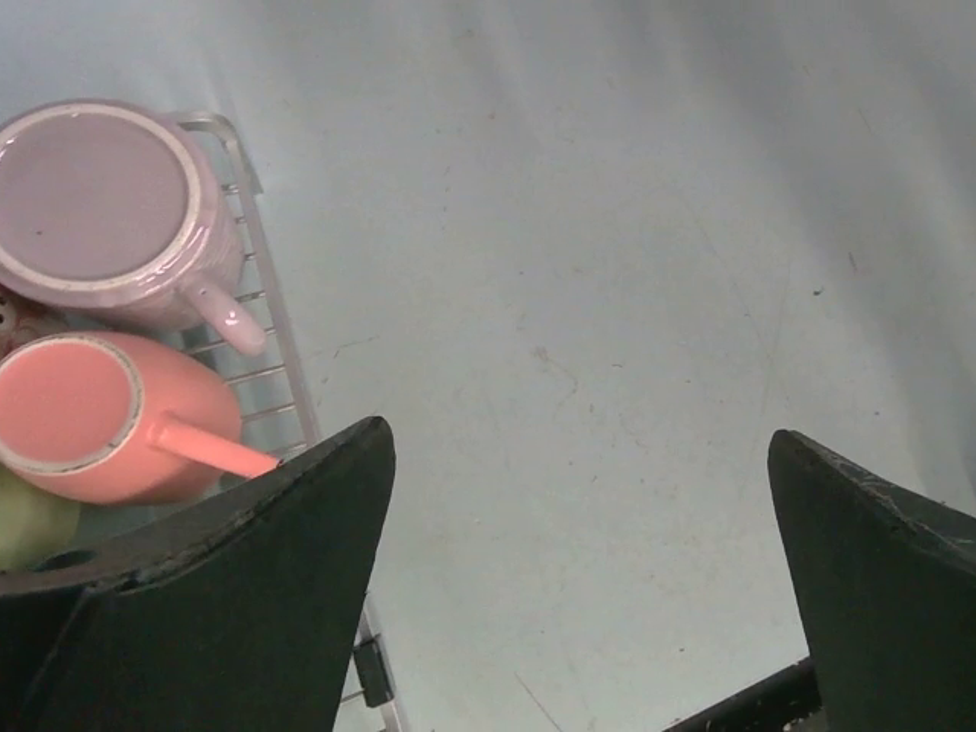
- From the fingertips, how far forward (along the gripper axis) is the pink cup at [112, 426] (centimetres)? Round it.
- 7 centimetres
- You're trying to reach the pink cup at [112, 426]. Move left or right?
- Left
